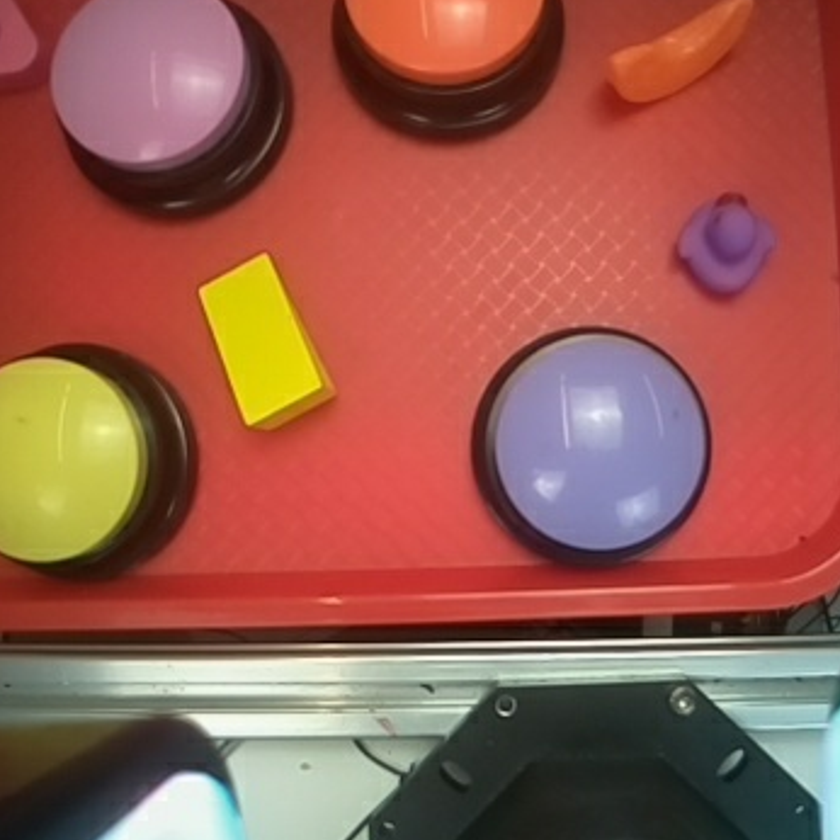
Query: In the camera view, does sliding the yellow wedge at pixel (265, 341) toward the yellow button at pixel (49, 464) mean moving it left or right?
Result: Left
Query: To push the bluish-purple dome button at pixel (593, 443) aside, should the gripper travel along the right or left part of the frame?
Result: Right
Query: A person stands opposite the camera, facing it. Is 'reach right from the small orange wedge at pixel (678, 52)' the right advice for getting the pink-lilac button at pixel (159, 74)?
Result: Yes
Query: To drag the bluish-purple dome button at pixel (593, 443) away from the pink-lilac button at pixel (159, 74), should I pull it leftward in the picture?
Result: No
